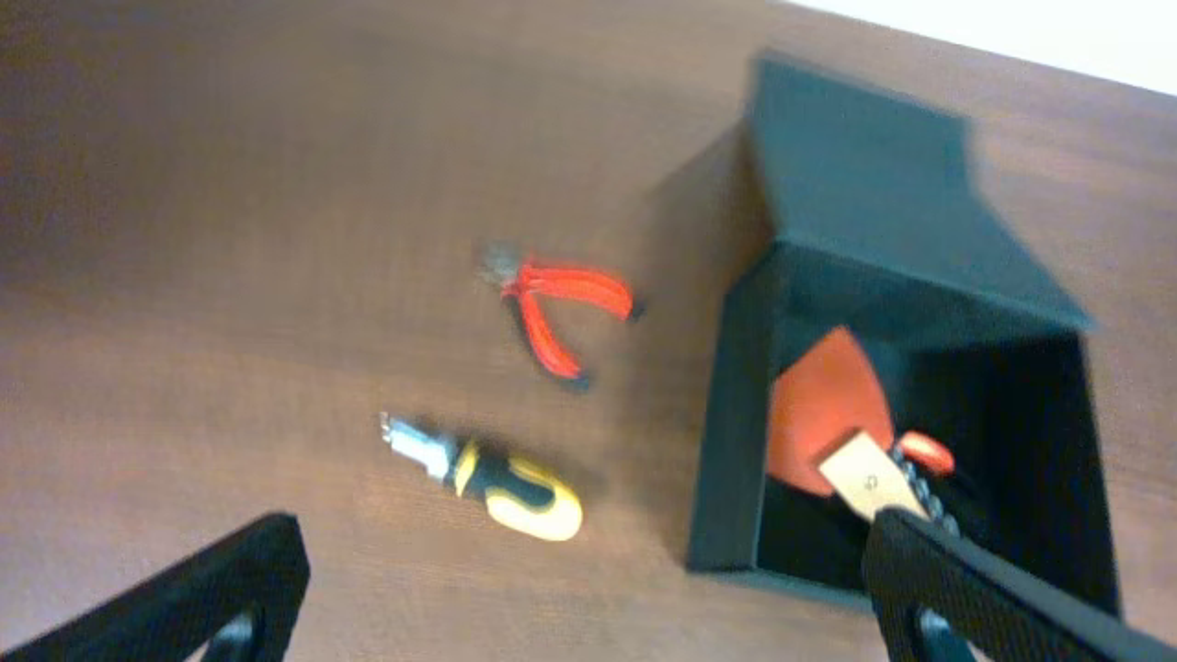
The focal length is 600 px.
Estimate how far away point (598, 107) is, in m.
0.45
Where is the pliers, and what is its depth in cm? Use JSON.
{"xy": [578, 284], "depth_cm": 38.0}
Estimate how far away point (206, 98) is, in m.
0.39
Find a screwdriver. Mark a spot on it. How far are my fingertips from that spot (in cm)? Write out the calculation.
Where the fingertips would meet: at (585, 543), depth: about 9.5 cm
Screwdriver: at (534, 504), depth: about 30.7 cm
Forward = object depth - fingertip depth = 30.7 - 9.5 = 21.2 cm
Right of the fingertips: about -2.8 cm
Down from the fingertips: about 5.5 cm
Straight-line distance = sqrt(forward^2 + right^2 + down^2) = sqrt(21.2^2 + (-2.8)^2 + 5.5^2) = 22.1 cm
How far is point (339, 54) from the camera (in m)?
0.42
